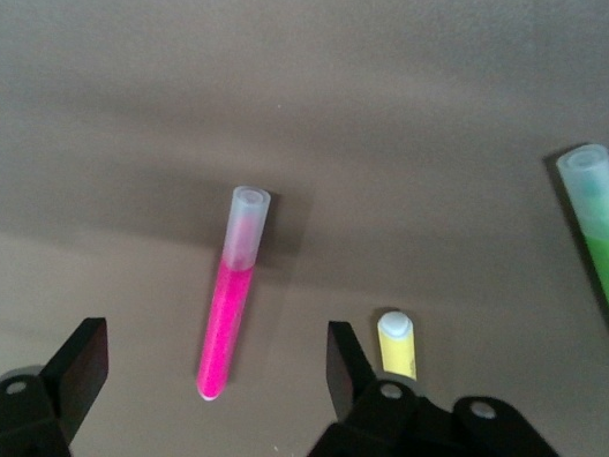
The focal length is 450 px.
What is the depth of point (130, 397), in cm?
26.8
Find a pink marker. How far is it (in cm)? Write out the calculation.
Pixel: (231, 307)
Endpoints: (214, 290), (247, 297)
Apparent size = √((247 - 214)² + (297 - 290)²) = 34 px
True size ≈ 1.6 cm
Depth = focal length · true size / apparent size = 450 · 1.6 / 34 = 21.2 cm
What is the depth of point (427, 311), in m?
0.21
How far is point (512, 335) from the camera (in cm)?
20.8
